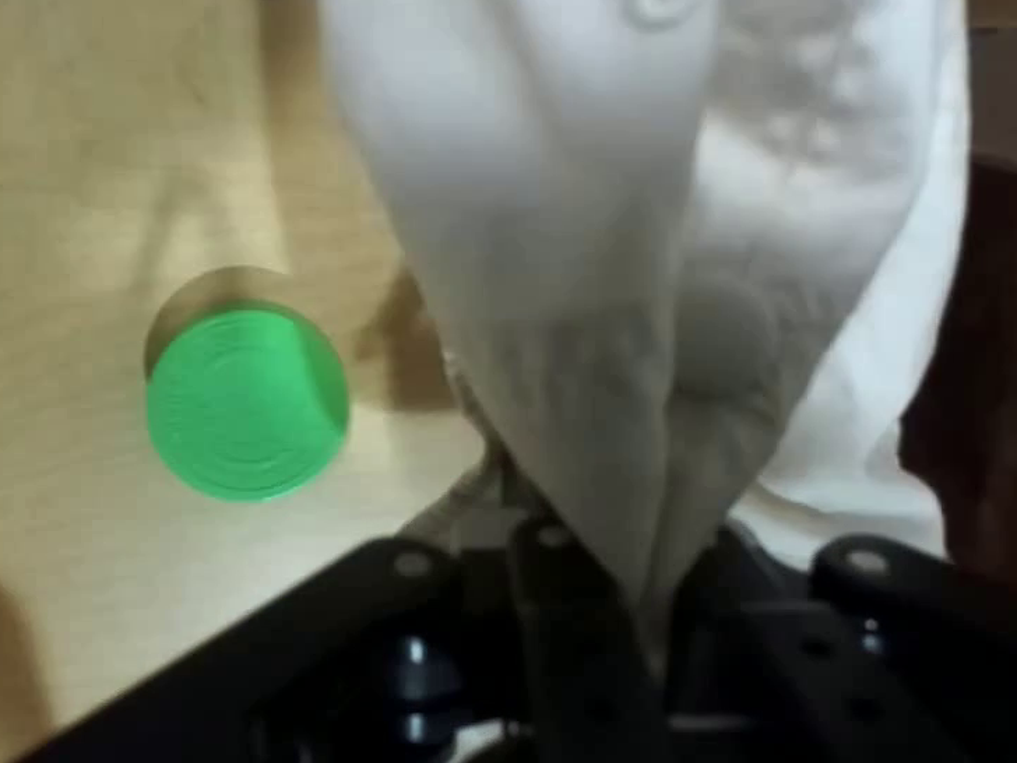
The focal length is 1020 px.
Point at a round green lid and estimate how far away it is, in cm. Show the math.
Position in the image: (249, 405)
Endpoints: (147, 403), (348, 403)
Size in pixels = 348 − 147 = 201 px
Actual size ≈ 6.8 cm
Depth = focal length × actual size ÷ size in pixels = 1020 × 6.8 ÷ 201 = 34.5 cm
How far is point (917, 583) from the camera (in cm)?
11.7
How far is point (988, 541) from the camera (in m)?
0.497
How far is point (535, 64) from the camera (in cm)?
12.2
